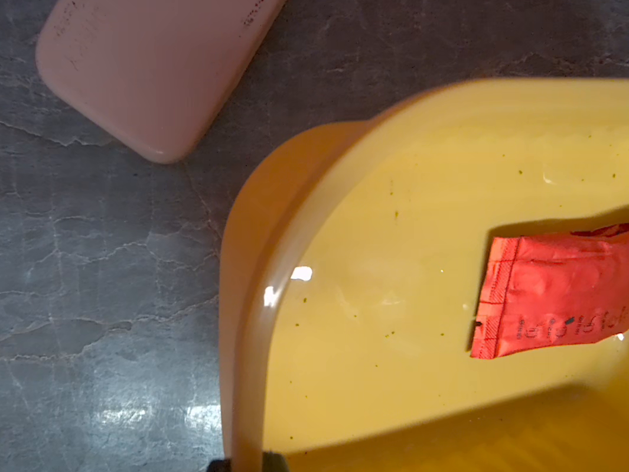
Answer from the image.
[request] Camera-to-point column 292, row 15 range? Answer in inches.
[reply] About 7.3 in
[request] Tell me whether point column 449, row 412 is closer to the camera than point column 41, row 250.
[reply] No
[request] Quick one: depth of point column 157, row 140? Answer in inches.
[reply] About 5.8 in
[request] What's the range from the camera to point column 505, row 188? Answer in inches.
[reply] About 6.9 in
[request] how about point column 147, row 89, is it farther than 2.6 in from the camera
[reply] Yes
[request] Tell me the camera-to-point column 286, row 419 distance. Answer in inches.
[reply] About 6.3 in
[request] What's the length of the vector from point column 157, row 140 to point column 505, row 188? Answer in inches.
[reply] About 5.5 in
